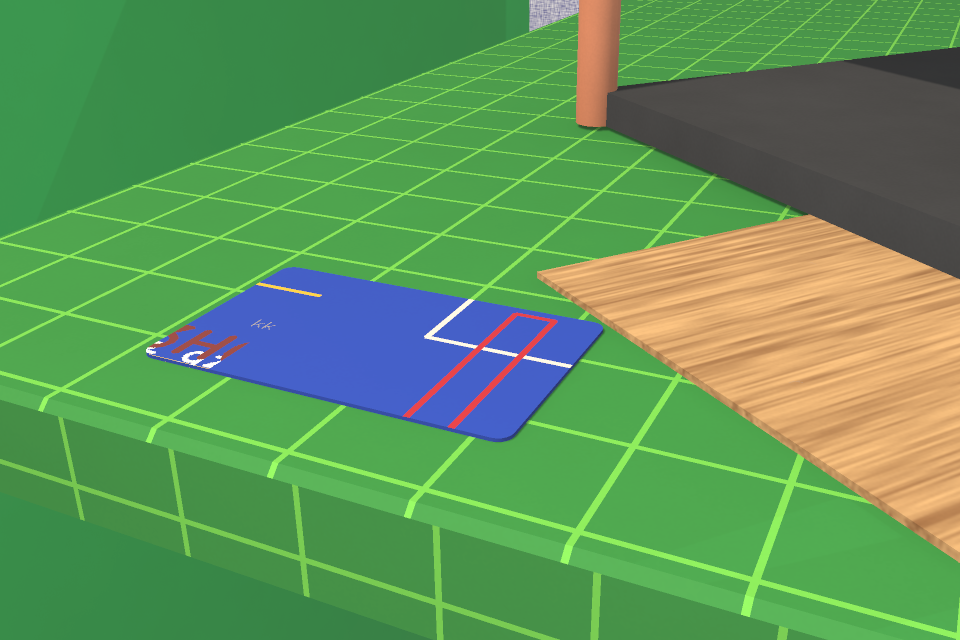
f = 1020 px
[request] Work out how far the card at pixel (x=387, y=350) is from the camera's viewpoint.
1. 523 millimeters 2. 336 millimeters 3. 139 millimeters 4. 216 millimeters
[reply] 4. 216 millimeters
[request] what depth is pixel (x=636, y=73) at
1. 256 millimeters 2. 73 millimeters 3. 478 millimeters 4. 137 millimeters
[reply] 3. 478 millimeters
[request] What's the camera's distance to pixel (x=230, y=364)?
1. 432 millimeters 2. 103 millimeters 3. 211 millimeters
[reply] 3. 211 millimeters
[request] Pixel (x=635, y=126) — depth?
1. 107 millimeters 2. 58 millimeters 3. 364 millimeters 4. 198 millimeters
[reply] 3. 364 millimeters
[request] Pixel (x=793, y=575) — depth?
1. 149 millimeters 2. 314 millimeters 3. 1387 millimeters 4. 660 millimeters
[reply] 1. 149 millimeters
